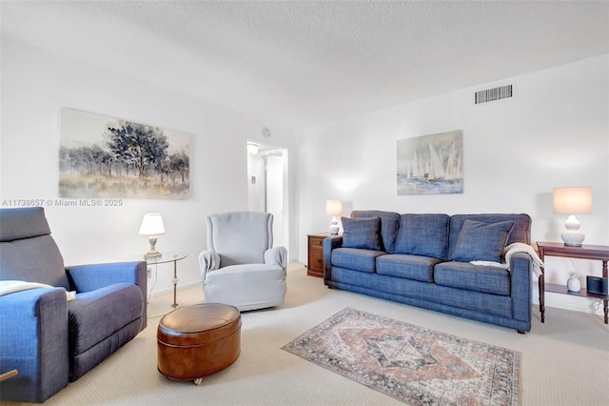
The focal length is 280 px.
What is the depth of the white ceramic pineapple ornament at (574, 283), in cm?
260.2
